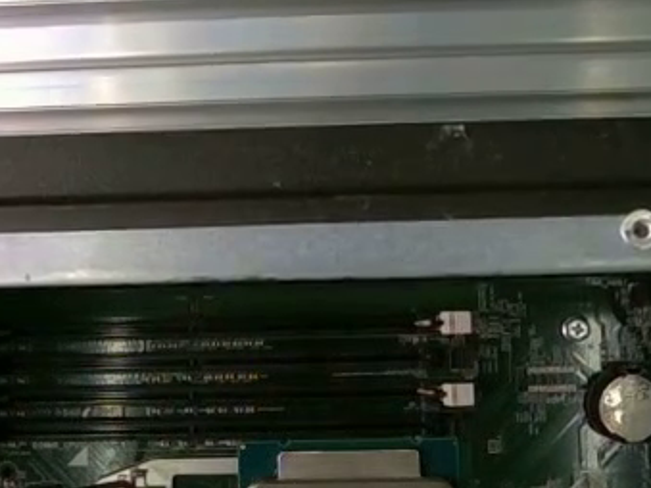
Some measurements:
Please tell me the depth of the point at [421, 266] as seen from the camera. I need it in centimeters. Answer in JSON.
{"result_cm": 9.2}
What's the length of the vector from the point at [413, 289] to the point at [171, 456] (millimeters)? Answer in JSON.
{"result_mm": 91}
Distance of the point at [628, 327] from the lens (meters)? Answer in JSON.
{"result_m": 0.240}
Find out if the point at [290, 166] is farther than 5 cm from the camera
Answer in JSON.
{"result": true}
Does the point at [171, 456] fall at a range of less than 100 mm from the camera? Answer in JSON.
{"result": false}
